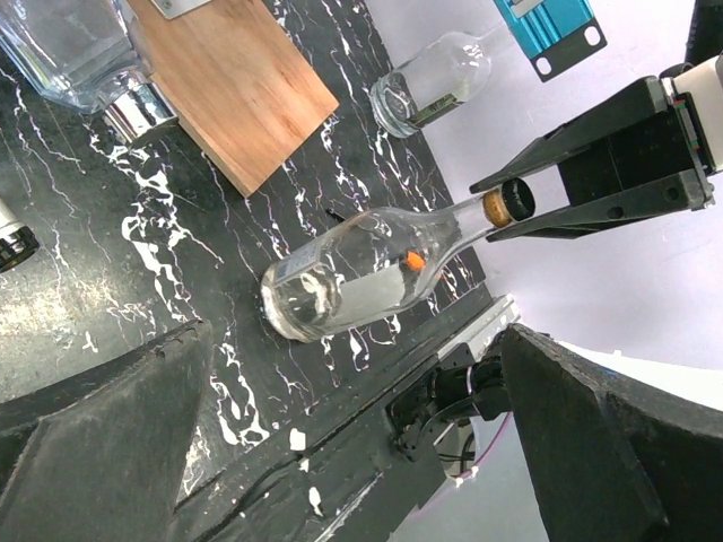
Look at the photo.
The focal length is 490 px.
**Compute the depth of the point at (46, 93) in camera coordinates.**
9.2in.

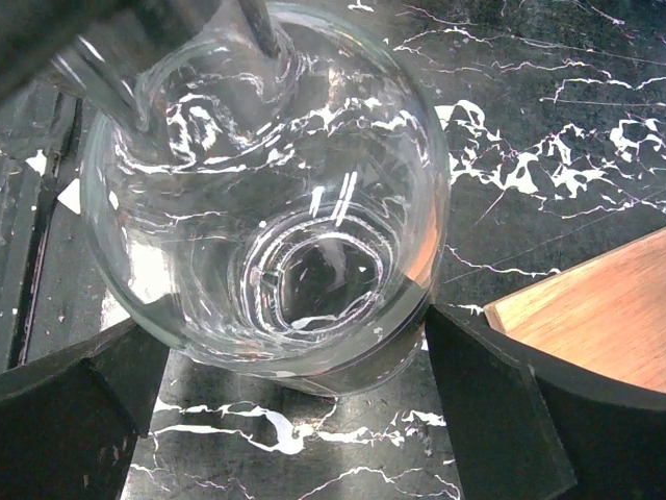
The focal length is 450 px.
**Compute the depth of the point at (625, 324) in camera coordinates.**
10.8in.

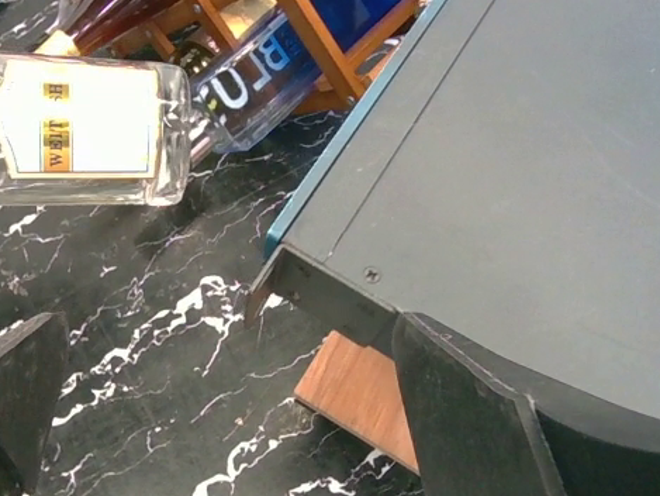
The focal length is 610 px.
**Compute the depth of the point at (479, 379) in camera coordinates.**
4.0in.

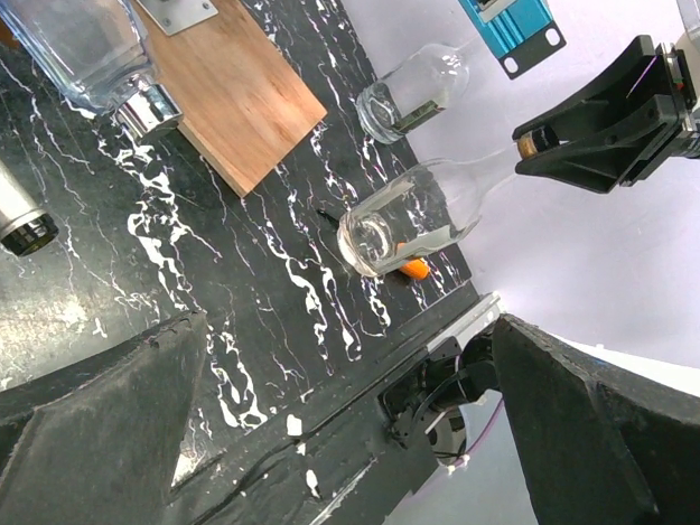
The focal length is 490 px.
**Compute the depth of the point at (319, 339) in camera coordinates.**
20.7in.

